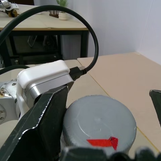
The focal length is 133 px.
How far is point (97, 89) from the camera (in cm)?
46.8
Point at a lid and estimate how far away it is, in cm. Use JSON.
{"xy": [100, 117], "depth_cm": 8.1}
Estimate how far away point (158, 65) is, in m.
0.74
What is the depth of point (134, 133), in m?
0.08
